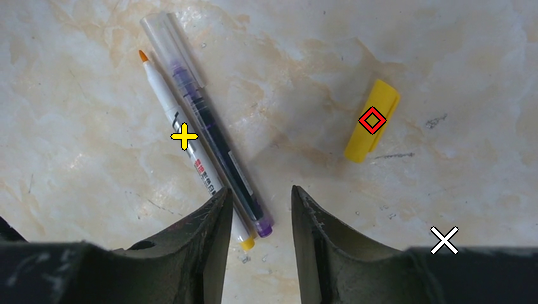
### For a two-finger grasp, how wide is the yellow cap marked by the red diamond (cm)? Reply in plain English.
A grasp on the yellow cap marked by the red diamond requires a jaw opening of about 1.4 centimeters.

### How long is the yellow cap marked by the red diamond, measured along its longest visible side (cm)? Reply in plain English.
The length of the yellow cap marked by the red diamond is about 4.1 centimeters.

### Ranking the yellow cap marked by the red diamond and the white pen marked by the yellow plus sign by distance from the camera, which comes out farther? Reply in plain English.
Between the yellow cap marked by the red diamond and the white pen marked by the yellow plus sign, the more distant from the lens is the white pen.

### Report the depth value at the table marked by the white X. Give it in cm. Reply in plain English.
The table marked by the white X lies at roughly 15.6 centimeters from the camera.

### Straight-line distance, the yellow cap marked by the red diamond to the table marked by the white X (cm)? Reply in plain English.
The distance separating the yellow cap marked by the red diamond and the table marked by the white X is roughly 8.5 centimeters.

